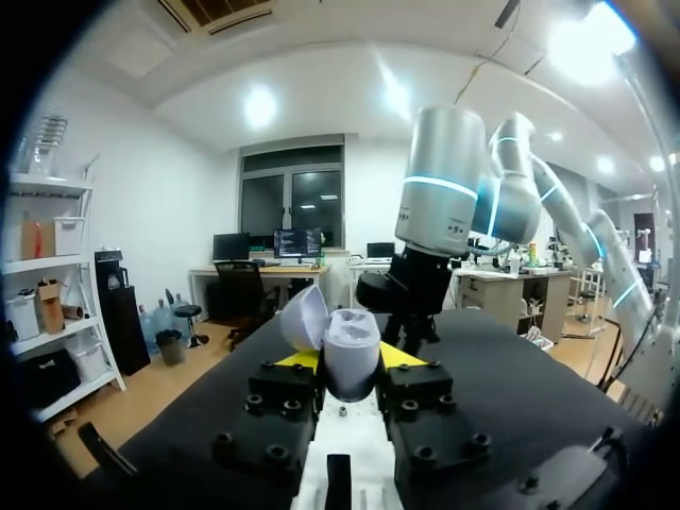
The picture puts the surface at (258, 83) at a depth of 1.5 m.
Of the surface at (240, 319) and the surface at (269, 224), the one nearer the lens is the surface at (240, 319).
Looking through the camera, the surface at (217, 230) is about 2.8 m away.
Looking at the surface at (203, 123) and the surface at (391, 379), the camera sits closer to the surface at (391, 379).
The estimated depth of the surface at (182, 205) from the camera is 2.1 m.
